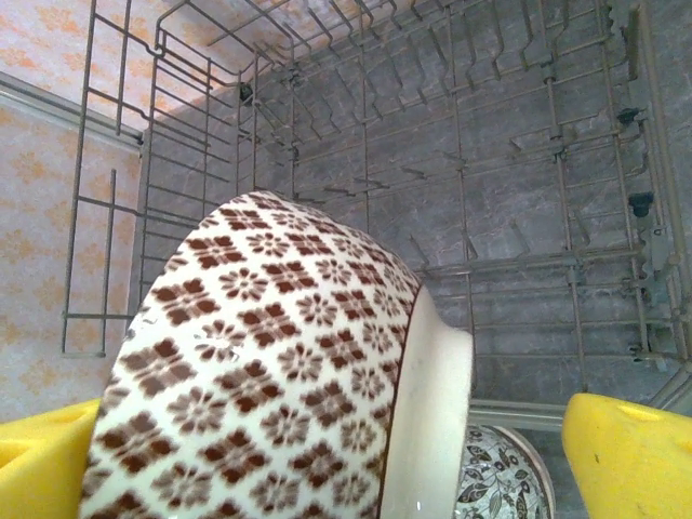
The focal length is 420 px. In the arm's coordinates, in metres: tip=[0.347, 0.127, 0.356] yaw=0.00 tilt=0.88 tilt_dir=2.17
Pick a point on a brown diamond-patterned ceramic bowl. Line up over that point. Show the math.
Brown diamond-patterned ceramic bowl: pixel (265, 395)
Where the gripper would land: (352, 414)
Gap right in the image ≈ -0.001 m
Gap up in the image ≈ 0.005 m
Image right, in the arm's axes = (cos(yaw), sin(yaw)) = (cos(0.00), sin(0.00)) = (1.000, 0.000)
Image up, in the arm's axes = (-sin(yaw), cos(yaw)) = (0.000, 1.000)
Move = gap right · image right + gap up · image up = -0.001 · (1.000, 0.000) + 0.005 · (0.000, 1.000) = (-0.001, 0.005) m
Target = tip + move = (0.347, 0.127) + (-0.001, 0.005) = (0.346, 0.132) m
Distance to move = √((-0.001)² + 0.005²) = 0.005 m
Already lined up (within 0.02 m)? 0.005 < 0.02, so yes
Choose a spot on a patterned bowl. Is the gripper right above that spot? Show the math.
Patterned bowl: pixel (505, 481)
Where the gripper would land: (352, 414)
Gap right in the image ≈ -0.053 m (as if seen from straight overhead; perspective puts the point's pixel right of the landing spot)
Gap up in the image ≈ -0.089 m
Image right, in the arm's axes = (cos(yaw), sin(yaw)) = (cos(0.00), sin(0.00)) = (1.000, 0.000)
Image up, in the arm's axes = (-sin(yaw), cos(yaw)) = (0.000, 1.000)
Move = gap right · image right + gap up · image up = -0.053 · (1.000, 0.000) + (-0.089) · (0.000, 1.000) = (-0.053, -0.089) m
Target = tip + move = (0.347, 0.127) + (-0.053, -0.089) = (0.294, 0.038) m
Distance to move = √((-0.053)² + (-0.089)²) = 0.104 m
Lined up (within 0.02 m)? 0.104 ≥ 0.02, so no
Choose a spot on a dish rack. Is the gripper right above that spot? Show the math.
Dish rack: pixel (487, 134)
Where the gripper would land: (352, 414)
Gap right in the image ≈ -0.051 m (as if seen from straight overhead; perspective puts the point's pixel right of the landing spot)
Gap up in the image ≈ 0.239 m
Image right, in the arm's axes = (cos(yaw), sin(yaw)) = (cos(0.00), sin(0.00)) = (1.000, 0.000)
Image up, in the arm's axes = (-sin(yaw), cos(yaw)) = (0.000, 1.000)
Move = gap right · image right + gap up · image up = -0.051 · (1.000, 0.000) + 0.239 · (0.000, 1.000) = (-0.051, 0.239) m
Target = tip + move = (0.347, 0.127) + (-0.051, 0.239) = (0.296, 0.366) m
Distance to move = √((-0.051)² + 0.239²) = 0.244 m
Lined up (within 0.02 m)? 0.244 ≥ 0.02, so no
